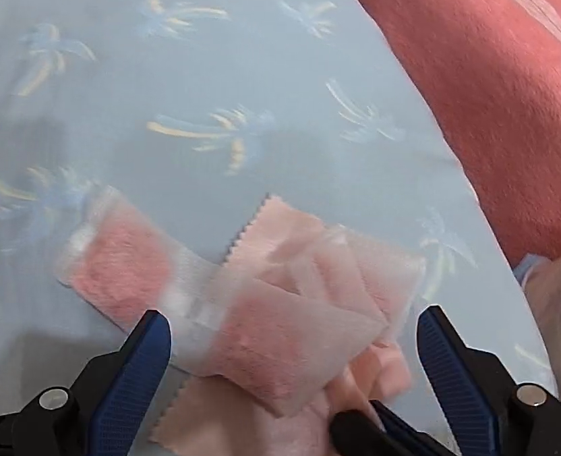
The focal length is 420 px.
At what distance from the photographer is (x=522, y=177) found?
335mm

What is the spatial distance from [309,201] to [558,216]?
28.1 centimetres

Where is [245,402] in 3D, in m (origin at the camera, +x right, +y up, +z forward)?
(-0.012, -0.059, 0.130)

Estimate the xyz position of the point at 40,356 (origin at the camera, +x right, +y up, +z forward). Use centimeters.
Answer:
(-7.8, -4.3, 11.4)

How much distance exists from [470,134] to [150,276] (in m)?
0.334

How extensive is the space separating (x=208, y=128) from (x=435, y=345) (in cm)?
13.0

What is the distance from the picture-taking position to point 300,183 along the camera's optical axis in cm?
18.4

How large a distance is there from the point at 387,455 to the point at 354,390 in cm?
2.8

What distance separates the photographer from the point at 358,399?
0.136 meters

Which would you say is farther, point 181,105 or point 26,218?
point 181,105

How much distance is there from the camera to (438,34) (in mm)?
338

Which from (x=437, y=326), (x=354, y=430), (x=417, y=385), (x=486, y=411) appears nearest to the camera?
(x=486, y=411)

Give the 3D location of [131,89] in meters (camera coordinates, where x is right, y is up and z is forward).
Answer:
(-0.069, 0.062, 0.173)

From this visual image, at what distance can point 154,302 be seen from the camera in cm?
13.7

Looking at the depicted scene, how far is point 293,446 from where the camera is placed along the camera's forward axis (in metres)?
0.128

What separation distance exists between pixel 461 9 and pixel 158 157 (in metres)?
0.308

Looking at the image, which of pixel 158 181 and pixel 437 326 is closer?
pixel 437 326

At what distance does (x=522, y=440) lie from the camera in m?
0.064

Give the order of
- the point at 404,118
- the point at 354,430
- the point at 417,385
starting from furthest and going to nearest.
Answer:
the point at 404,118 > the point at 417,385 > the point at 354,430

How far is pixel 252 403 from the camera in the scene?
0.429 ft

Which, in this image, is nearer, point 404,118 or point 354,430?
point 354,430

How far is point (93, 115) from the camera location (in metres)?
0.161
